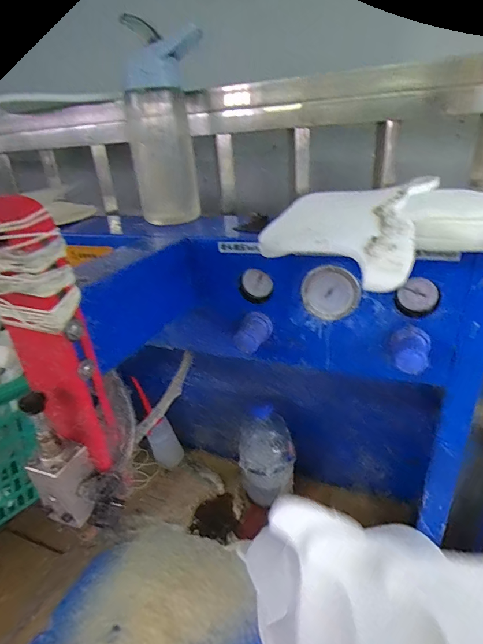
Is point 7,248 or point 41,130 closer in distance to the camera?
point 7,248

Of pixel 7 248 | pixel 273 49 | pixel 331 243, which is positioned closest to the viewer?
pixel 7 248

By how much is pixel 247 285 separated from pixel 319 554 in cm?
26.5

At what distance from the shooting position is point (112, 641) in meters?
0.46

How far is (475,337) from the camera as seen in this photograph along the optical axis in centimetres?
35.6

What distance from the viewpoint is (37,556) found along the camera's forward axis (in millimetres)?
567

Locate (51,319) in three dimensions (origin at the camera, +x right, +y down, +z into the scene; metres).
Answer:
(-0.132, -0.001, 0.261)

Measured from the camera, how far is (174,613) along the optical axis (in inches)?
18.80

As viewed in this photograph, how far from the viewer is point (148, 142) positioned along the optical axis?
1.425 ft

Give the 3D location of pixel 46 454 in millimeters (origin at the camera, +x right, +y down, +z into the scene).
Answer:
(-157, 106, 303)

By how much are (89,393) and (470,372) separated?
1.161ft

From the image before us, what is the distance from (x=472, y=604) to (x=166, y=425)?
0.51 meters

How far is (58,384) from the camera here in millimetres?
295

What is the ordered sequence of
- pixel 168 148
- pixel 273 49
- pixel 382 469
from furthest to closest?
1. pixel 273 49
2. pixel 382 469
3. pixel 168 148

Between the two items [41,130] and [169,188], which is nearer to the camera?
[169,188]

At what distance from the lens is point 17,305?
10.50 inches

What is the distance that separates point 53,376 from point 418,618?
324 millimetres

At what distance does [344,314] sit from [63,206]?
52.7 centimetres

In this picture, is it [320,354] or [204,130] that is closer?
[320,354]

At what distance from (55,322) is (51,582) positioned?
46.9 cm

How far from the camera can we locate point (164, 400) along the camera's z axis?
433 mm

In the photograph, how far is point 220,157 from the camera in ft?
1.61

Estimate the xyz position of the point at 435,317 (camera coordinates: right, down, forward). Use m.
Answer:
(0.187, -0.004, 0.362)
